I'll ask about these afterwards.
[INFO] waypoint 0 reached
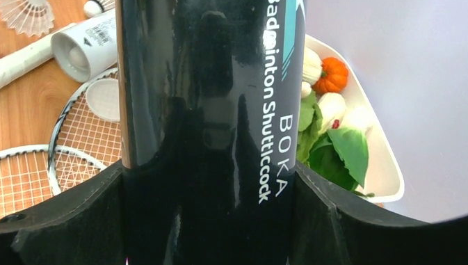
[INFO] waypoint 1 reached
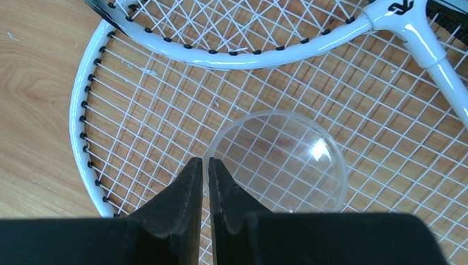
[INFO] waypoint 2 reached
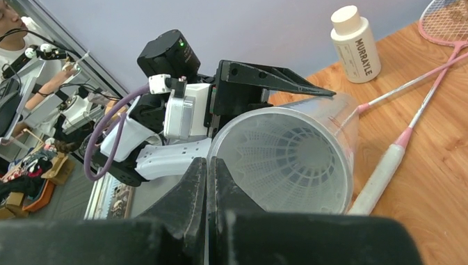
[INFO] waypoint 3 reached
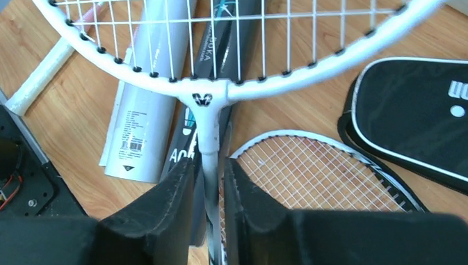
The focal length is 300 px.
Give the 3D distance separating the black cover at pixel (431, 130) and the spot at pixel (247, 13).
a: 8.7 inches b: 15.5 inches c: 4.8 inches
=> a
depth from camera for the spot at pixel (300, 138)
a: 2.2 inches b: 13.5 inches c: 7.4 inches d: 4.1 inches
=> b
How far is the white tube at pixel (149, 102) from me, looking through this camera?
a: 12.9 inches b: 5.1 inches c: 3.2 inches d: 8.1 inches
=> a
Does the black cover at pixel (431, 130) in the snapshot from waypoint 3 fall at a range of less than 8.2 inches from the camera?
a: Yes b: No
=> b
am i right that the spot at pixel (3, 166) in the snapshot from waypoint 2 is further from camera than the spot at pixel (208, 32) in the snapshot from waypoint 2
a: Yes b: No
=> a
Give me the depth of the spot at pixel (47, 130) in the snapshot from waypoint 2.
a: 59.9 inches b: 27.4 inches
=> a
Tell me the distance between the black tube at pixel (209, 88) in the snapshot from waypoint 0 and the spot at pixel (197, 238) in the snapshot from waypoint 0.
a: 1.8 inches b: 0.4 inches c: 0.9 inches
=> a
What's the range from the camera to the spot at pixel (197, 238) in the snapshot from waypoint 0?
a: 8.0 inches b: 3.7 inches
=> b
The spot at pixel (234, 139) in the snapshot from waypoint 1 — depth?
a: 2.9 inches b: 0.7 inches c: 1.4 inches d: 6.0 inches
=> d
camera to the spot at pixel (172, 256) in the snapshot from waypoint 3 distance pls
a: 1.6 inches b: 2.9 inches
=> b
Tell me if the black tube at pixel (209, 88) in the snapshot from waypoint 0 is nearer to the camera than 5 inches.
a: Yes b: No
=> a
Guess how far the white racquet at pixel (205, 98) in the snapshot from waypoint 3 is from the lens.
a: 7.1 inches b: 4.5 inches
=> b
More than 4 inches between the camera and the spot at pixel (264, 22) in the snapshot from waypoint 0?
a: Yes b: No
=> b
